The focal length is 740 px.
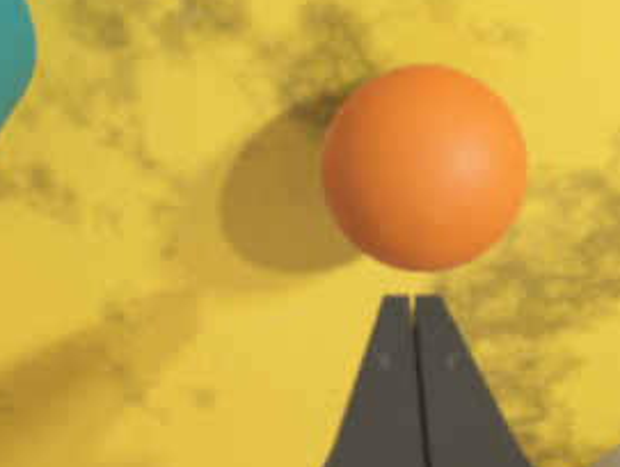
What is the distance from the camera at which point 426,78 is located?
0.129 m

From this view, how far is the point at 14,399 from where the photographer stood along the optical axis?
209mm

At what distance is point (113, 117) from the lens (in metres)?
0.163

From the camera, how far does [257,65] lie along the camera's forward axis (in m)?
0.154

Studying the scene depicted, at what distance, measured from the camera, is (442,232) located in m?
0.126

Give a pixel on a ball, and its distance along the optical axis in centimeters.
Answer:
[424, 168], 12.3 centimeters

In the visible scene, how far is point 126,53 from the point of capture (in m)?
0.155

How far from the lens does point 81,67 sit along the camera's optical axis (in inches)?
6.21

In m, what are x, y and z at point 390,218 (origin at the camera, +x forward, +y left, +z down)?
(0.127, -0.014, -0.003)

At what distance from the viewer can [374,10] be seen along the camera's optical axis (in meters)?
0.147
